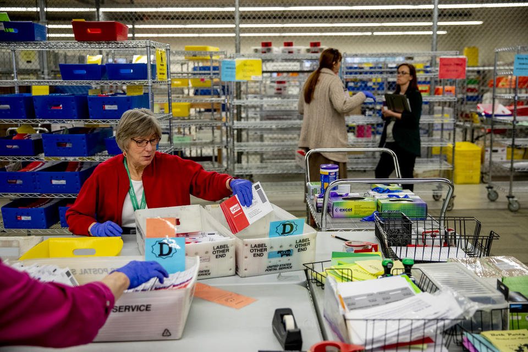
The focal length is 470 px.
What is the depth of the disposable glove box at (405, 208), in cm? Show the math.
Opposite edges: (377, 208), (427, 208)
True span ≈ 26.8 cm
Span in pixels = 427 − 377 = 50 px
Distance = focal length × true span / span in pixels = 470 × 26.8 / 50 = 251.9 cm
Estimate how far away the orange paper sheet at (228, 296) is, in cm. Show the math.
Opposite edges: (196, 284), (254, 301)
True span ≈ 23.1 cm
Span in pixels = √((254 − 196)² + (301 − 284)²) = 60 px
Distance = focal length × true span / span in pixels = 470 × 23.1 / 60 = 180.9 cm
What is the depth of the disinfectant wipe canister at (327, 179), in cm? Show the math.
Opposite edges: (323, 164), (323, 194)
True span ≈ 17.9 cm
Span in pixels = 194 − 164 = 30 px
Distance = focal length × true span / span in pixels = 470 × 17.9 / 30 = 280.4 cm
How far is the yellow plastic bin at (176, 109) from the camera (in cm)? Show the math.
Opposite edges: (164, 108), (190, 108)
True span ≈ 35.2 cm
Span in pixels = 190 − 164 = 26 px
Distance = focal length × true span / span in pixels = 470 × 35.2 / 26 = 636.3 cm
